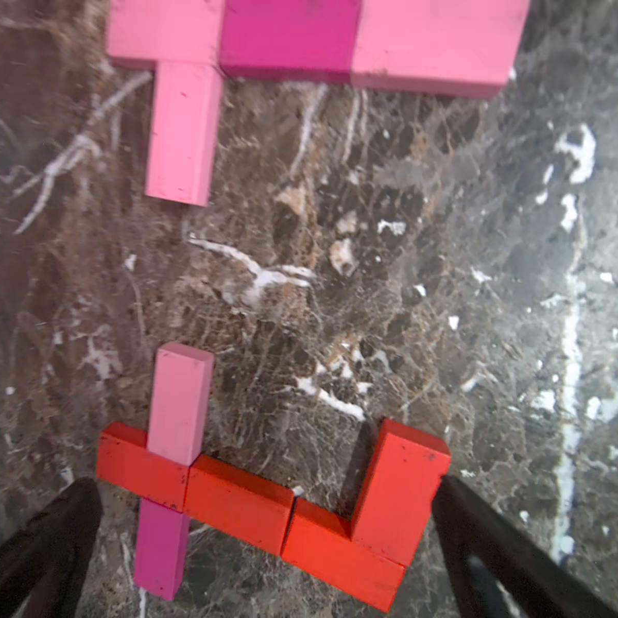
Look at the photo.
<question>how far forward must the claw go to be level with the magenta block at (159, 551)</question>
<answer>2.5 in or so.</answer>
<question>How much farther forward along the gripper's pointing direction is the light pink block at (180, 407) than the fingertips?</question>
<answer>The light pink block at (180, 407): 3.4 in.</answer>
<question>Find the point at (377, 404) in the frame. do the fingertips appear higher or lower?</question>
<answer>The fingertips are lower in the frame.</answer>
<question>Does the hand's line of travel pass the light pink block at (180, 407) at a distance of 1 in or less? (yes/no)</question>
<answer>No.</answer>
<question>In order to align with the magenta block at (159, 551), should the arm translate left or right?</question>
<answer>Left, no doubt.</answer>
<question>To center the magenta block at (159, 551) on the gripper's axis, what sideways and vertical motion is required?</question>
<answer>To line the gripper up with the magenta block at (159, 551) in its own frame, it should move 2.6 in to the left and 5.5 in down.</answer>
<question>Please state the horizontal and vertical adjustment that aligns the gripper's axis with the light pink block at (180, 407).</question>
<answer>It's 1.9 in to the left and 2.0 in down.</answer>
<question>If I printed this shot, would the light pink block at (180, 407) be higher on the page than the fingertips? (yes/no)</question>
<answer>Yes.</answer>
